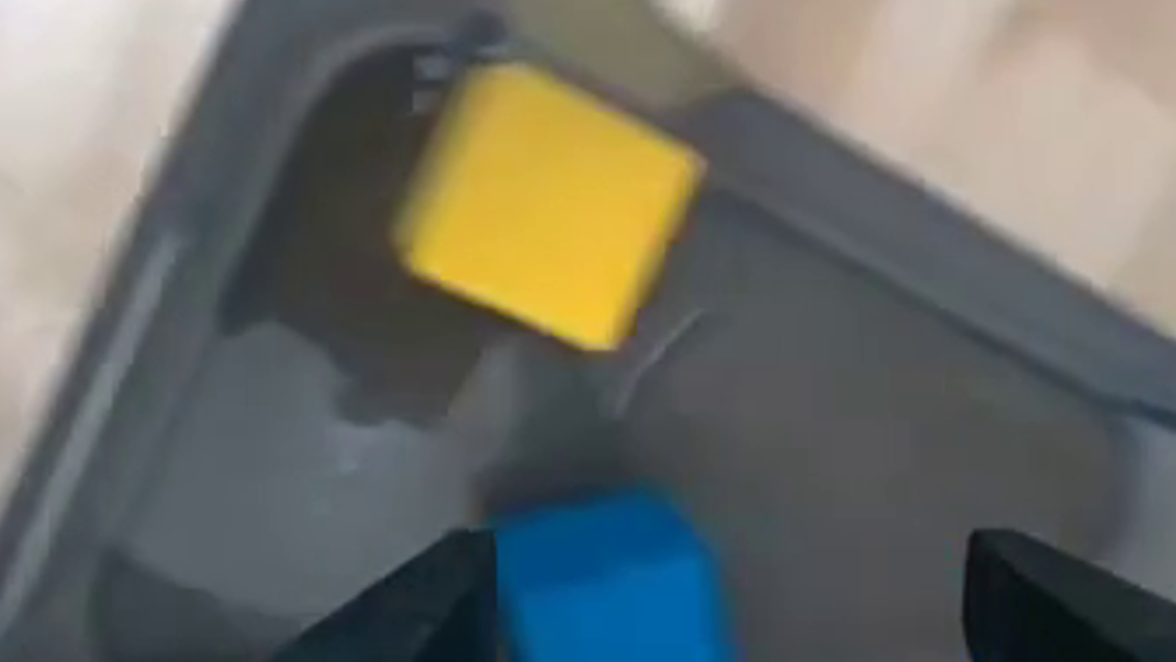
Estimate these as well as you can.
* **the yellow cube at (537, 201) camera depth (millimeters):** 151
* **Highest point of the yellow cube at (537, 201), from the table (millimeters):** 35
